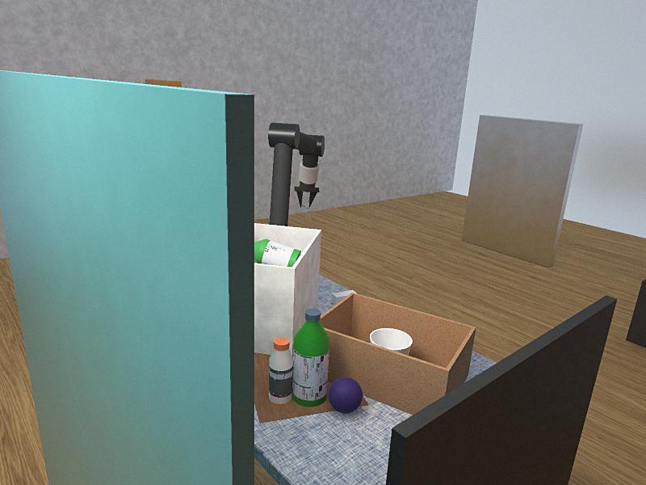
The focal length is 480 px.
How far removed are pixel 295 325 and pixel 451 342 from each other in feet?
1.156

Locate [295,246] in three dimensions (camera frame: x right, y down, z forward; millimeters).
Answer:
(-75, 12, 1334)

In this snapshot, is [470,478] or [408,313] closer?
[470,478]

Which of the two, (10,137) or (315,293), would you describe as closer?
(10,137)

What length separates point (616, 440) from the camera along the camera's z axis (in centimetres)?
187.1

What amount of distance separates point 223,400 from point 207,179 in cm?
16.3

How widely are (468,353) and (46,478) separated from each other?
1.441 m

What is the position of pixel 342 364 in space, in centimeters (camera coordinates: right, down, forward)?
(4.1, 25.1, 98.9)

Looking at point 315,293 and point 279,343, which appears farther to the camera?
point 315,293

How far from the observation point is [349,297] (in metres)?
1.147

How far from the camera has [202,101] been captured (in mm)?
299

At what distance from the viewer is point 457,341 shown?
1.055 metres

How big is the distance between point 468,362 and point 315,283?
1.489 ft

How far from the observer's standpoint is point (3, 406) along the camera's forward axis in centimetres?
189.5

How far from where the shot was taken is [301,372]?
92.0cm

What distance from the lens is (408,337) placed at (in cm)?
103.5

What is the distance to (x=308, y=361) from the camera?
0.908 metres
